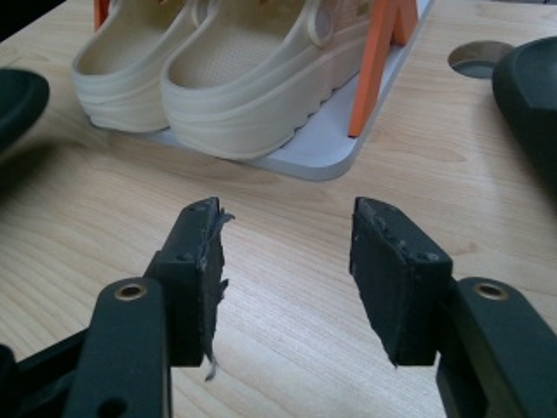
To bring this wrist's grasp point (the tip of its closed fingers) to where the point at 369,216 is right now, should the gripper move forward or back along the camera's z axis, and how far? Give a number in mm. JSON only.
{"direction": "back", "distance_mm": 20}

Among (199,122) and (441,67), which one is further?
(441,67)

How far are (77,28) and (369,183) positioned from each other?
17.02 inches

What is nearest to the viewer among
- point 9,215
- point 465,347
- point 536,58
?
point 465,347

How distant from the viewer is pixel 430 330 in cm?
7.7

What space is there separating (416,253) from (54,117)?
1.196 feet

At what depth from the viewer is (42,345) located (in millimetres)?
198

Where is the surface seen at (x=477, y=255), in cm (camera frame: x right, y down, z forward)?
(9.8, 2.3, 19.3)

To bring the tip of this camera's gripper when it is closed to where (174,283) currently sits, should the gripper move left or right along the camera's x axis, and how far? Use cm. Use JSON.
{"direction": "left", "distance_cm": 2.2}

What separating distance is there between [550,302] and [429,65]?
191 millimetres

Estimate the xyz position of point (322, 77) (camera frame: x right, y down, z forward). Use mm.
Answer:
(28, -85, 246)

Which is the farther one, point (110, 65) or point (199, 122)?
point (110, 65)

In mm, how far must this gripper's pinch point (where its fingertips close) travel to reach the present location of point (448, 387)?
57

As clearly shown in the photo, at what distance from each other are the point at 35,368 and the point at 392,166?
0.214 metres

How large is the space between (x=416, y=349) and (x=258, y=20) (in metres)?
0.255

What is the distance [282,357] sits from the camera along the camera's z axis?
17.6 centimetres

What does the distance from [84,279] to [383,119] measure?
22.0cm

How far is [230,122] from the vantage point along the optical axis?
21.5 centimetres

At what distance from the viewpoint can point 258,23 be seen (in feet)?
0.881

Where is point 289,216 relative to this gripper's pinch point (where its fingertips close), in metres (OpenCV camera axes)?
(0.004, -0.002, 0.112)

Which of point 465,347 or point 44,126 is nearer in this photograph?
point 465,347

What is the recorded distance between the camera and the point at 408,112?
0.264m

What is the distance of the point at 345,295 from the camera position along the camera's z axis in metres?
0.190

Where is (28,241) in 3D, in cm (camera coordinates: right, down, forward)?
(-17.1, 2.2, 24.7)

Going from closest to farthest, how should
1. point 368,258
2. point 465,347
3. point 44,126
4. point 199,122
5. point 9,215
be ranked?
point 465,347 → point 368,258 → point 199,122 → point 9,215 → point 44,126

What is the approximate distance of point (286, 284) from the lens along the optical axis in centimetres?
19.9

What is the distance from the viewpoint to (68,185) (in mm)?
275
